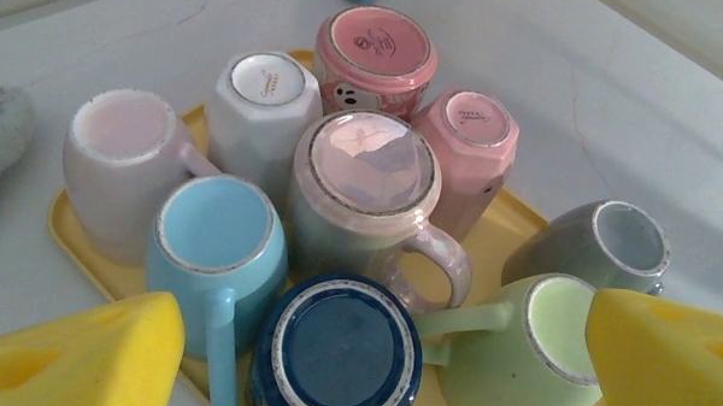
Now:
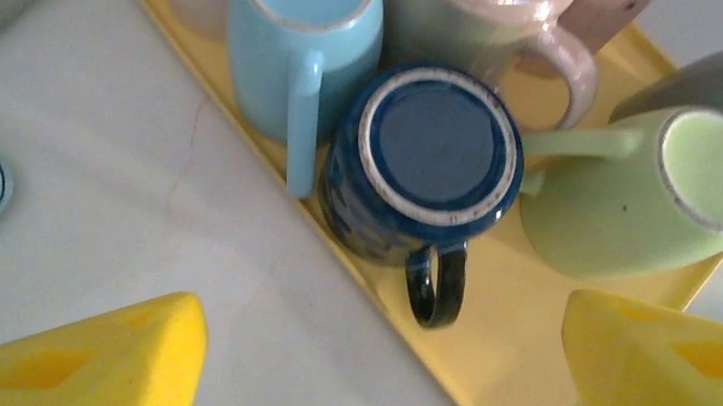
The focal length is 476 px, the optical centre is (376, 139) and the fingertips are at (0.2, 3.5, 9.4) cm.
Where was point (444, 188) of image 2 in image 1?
[353, 393]
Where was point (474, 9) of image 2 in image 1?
[356, 228]
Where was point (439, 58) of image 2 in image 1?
[337, 264]
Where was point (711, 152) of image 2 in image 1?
[567, 313]
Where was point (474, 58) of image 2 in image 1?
[366, 260]
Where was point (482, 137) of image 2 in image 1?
[382, 336]
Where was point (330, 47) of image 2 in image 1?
[239, 281]
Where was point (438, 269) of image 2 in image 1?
out of view
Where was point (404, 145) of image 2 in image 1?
[313, 358]
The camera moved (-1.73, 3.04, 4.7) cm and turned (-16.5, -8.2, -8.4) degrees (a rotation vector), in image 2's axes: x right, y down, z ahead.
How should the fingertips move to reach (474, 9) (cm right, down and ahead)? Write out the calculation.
Same point in image 1: (356, 228)
Lens distortion: small
Without the rotation = (356, 228) rotated by (16.5, 8.2, 8.4) degrees = (422, 91)
Shift in y = 91 − 9 = 82 px
Pixels from centre = 91 − 139 = -48 px
Depth = (focal length × move down − pixels from centre × move ahead) / shift = (476 × 3.04 − (-48) × 4.7) / 82 = (1447.04 − (-225.6)) / 82 = 1672.64 / 82 = 20.4 cm
Right of the camera = (x − centre x) × depth / focal length = (474 − 376) × 20.4 / 476 = 4.2 cm
Down from the camera = (y − centre y) × depth / focal length = (9 − 139) × 20.4 / 476 = -5.6 cm
Offset = (right, down, depth) − fingertips = (4.2, -5.6, 20.4) − (0.2, 3.5, 9.4) = (4.0, -9.1, 11.0) cm
If I closed now, would that point be between the fingertips? no
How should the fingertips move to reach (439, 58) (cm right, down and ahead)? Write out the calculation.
Same point in image 1: (337, 264)
Lens distortion: small
Without the rotation = (337, 264) rotated by (16.5, 8.2, 8.4) degrees = (398, 122)
Shift in y = 122 − 58 = 64 px
Pixels from centre = 122 − 139 = -17 px
Depth = (focal length × move down − pixels from centre × move ahead) / shift = (476 × 3.04 − (-17) × 4.7) / 64 = (1447.04 − (-79.9)) / 64 = 1526.94 / 64 = 23.9 cm
Right of the camera = (x − centre x) × depth / focal length = (439 − 376) × 23.9 / 476 = 3.2 cm
Down from the camera = (y − centre y) × depth / focal length = (58 − 139) × 23.9 / 476 = -4.1 cm
Offset = (right, down, depth) − fingertips = (3.2, -4.1, 23.9) − (0.2, 3.5, 9.4) = (3.0, -7.6, 14.5) cm
If I closed now, would that point be between the fingertips? no
